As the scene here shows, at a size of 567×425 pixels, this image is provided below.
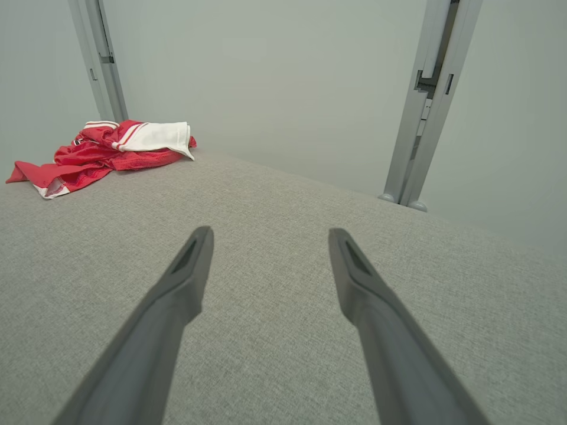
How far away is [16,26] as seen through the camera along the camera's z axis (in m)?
0.689

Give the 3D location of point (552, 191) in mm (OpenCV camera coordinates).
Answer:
(474, -37, 540)

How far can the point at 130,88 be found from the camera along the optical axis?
1.002 meters

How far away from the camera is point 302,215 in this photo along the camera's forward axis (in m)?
0.348

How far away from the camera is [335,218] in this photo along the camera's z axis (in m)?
0.348

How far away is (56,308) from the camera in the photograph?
22.8 centimetres

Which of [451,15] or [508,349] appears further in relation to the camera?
[451,15]

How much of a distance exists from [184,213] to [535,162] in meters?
0.597

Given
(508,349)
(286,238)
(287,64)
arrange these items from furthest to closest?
1. (287,64)
2. (286,238)
3. (508,349)

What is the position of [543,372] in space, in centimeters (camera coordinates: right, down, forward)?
(17.2, 10.6, 20.0)

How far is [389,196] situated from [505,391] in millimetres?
539

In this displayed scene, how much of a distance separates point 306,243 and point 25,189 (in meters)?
0.428

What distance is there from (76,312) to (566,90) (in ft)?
2.341

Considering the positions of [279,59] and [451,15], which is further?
[279,59]

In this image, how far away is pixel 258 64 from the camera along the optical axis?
71.5 cm

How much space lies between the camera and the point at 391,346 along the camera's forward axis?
0.069 m

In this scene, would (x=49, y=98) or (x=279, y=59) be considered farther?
(x=49, y=98)

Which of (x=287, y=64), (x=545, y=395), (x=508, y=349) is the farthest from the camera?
(x=287, y=64)

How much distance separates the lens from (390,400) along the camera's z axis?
64mm

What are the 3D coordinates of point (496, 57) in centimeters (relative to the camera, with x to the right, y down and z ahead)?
(35.0, -25.6, 49.7)

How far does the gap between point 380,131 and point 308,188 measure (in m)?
0.312

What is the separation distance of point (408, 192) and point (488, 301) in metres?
0.459

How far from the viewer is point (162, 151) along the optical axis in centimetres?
46.8
